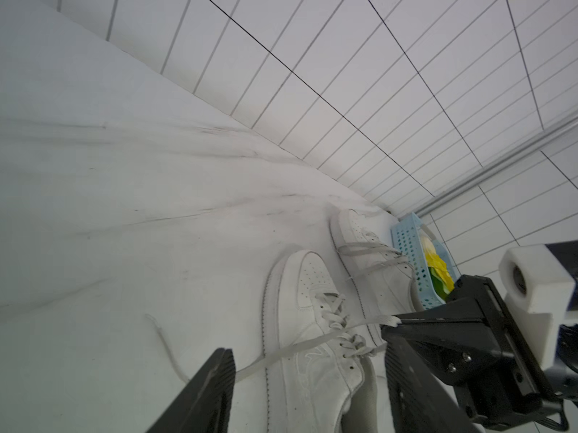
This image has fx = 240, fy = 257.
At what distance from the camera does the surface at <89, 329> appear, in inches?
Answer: roughly 8.1 inches
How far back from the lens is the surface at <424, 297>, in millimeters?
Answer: roughly 535 millimeters
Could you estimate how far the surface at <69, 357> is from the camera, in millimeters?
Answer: roughly 190 millimeters
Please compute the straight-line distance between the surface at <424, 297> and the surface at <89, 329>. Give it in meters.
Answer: roughly 0.580 meters
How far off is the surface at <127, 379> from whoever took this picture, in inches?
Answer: roughly 8.1 inches
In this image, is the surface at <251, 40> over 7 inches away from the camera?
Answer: yep
